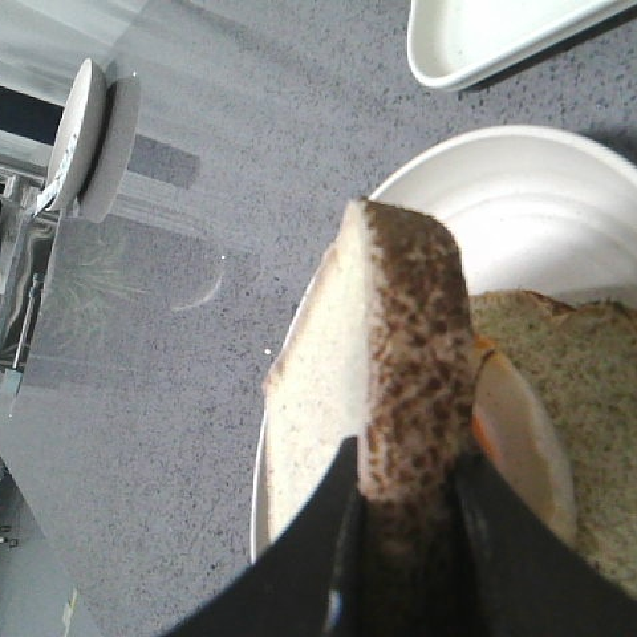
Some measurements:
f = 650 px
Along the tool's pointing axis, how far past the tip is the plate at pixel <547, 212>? 8.4 centimeters or so.
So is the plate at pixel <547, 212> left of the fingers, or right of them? That's right.
